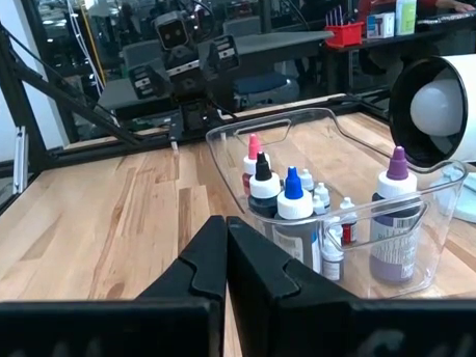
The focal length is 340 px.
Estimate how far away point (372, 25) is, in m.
2.622
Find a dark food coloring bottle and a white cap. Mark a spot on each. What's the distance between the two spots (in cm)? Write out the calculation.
Dark food coloring bottle: pixel (392, 253), depth ≈ 27.4 cm
White cap: pixel (295, 208), depth ≈ 26.4 cm
Offset across the image ≈ 9.1 cm
Depth offset = 27.4 - 26.4 = 1.0 cm
Total distance = √(offset across the image² + depth offset²) = √(9.1² + 1.0²) = 9.2 cm
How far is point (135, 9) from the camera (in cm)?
328.2
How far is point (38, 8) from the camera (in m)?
3.236
